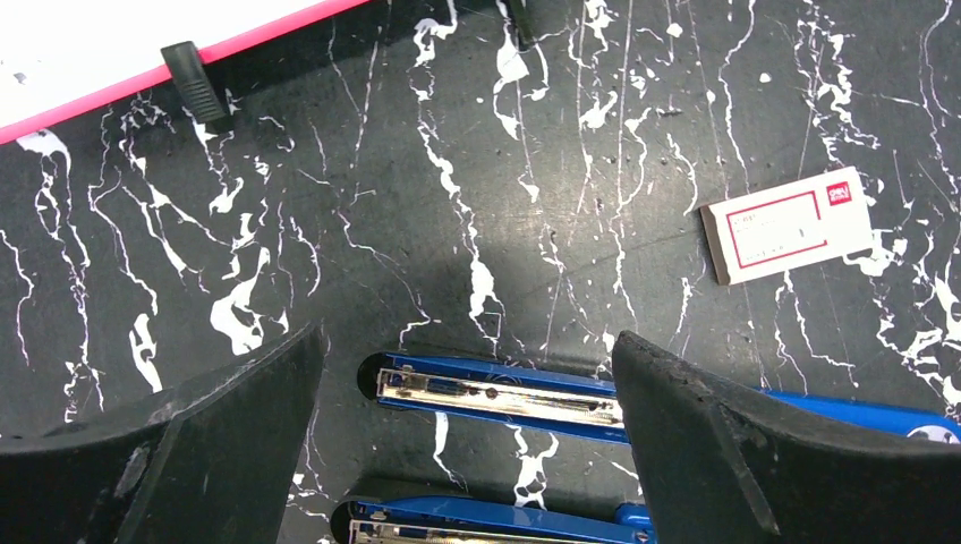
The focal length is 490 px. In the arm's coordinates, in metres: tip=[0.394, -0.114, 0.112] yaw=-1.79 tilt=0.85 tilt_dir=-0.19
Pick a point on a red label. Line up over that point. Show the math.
Red label: at (839, 192)
Spot straight below the gripper: (473, 307)
Offset right in the picture: about 0.169 m
Offset up in the picture: about 0.054 m
Picture right, in the arm's axes = (cos(yaw), sin(yaw)) = (cos(-1.79), sin(-1.79)) = (-0.217, -0.976)
Picture up, in the arm's axes = (-sin(yaw), cos(yaw)) = (0.976, -0.217)
Move = offset right * picture right + offset up * picture up = 0.169 * (-0.217, -0.976) + 0.054 * (0.976, -0.217) = (0.016, -0.177) m
New position = tip + move = (0.394, -0.114) + (0.016, -0.177) = (0.410, -0.291) m
Distance to move = sqrt(0.016^2 + (-0.177)^2) = 0.178 m
Lined up before moving (within 0.02 m)? 0.178 >= 0.02, so no
